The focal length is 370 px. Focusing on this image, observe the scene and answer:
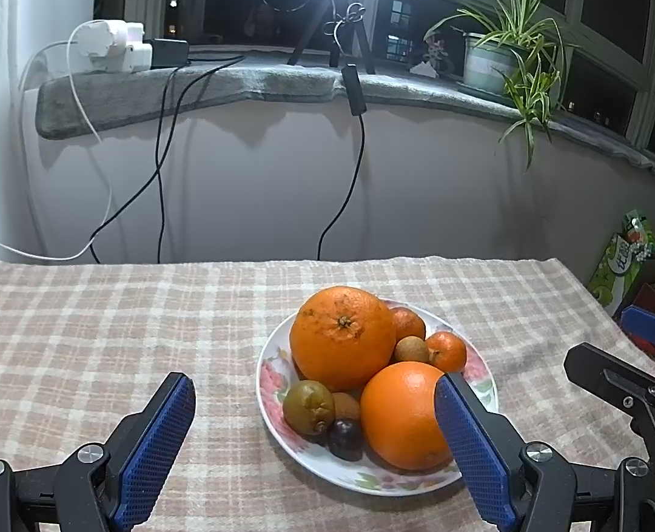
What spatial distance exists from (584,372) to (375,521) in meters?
0.152

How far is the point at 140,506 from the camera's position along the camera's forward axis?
65 millimetres

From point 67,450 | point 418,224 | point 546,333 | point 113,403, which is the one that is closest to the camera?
point 67,450

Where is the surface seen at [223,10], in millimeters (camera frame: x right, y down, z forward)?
(-330, -840, 977)

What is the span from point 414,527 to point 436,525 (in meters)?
0.016

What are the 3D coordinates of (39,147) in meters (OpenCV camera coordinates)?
(-0.421, -0.180, 0.409)

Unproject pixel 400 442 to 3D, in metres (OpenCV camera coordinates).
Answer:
(0.042, 0.100, 0.192)

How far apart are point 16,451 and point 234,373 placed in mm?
192

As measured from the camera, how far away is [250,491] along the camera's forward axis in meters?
0.201

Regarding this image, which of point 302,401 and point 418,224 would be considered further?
point 418,224

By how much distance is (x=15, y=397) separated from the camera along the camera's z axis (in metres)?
0.210

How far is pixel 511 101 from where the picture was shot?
0.537 m

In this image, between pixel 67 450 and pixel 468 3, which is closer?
pixel 67 450

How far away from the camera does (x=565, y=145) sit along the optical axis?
56.9 centimetres

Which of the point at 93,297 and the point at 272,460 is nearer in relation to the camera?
the point at 272,460

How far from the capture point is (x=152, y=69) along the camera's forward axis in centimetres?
41.0

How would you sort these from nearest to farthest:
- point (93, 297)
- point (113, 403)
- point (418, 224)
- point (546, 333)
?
point (113, 403), point (93, 297), point (546, 333), point (418, 224)

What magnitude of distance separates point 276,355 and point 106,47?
1.439ft

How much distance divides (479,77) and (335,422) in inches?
23.91

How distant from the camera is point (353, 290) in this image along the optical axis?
26.3 centimetres

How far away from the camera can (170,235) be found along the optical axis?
0.542 metres

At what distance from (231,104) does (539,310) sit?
1.551 feet

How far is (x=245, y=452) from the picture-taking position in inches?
8.89
